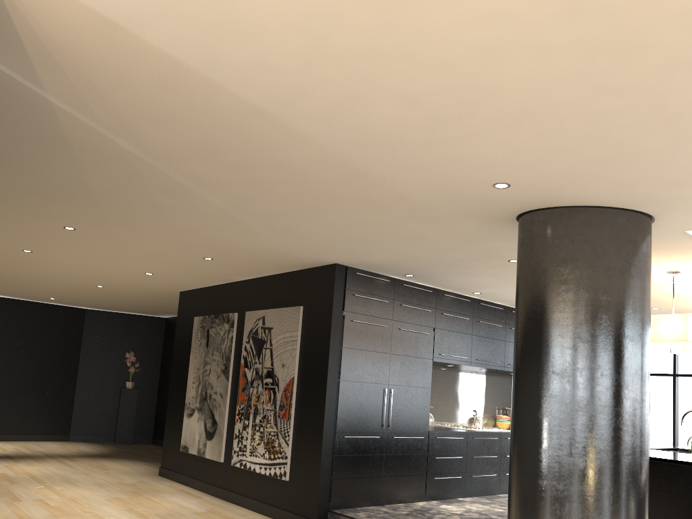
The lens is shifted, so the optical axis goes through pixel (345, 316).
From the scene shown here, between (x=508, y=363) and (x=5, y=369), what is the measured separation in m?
9.37

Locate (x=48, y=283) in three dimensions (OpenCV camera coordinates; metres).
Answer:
(-4.60, -0.51, 9.24)

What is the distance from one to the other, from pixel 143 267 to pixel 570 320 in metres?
5.24

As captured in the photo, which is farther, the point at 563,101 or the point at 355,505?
the point at 355,505

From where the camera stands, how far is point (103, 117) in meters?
3.10

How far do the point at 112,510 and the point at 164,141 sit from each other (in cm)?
443

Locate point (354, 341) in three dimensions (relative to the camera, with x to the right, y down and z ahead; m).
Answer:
(0.09, 0.26, 6.30)

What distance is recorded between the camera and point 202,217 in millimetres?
4882

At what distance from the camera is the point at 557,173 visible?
340 cm

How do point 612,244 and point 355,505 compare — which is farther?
point 355,505

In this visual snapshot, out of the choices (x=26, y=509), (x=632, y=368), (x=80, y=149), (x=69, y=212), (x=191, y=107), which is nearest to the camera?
(x=191, y=107)

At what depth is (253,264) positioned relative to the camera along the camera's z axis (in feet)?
21.7

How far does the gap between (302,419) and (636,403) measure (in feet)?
11.3

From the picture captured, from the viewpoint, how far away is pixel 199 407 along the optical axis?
7.99 meters

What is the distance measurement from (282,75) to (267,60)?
0.40 ft

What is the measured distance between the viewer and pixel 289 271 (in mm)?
6856

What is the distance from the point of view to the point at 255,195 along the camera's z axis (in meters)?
4.20

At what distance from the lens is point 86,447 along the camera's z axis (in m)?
11.4

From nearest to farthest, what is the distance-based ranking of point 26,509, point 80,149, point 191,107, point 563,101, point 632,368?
point 563,101, point 191,107, point 80,149, point 632,368, point 26,509

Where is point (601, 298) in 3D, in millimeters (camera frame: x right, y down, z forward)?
(1638, -118, 3831)

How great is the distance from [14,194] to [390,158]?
3086mm

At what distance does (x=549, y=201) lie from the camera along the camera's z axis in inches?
152
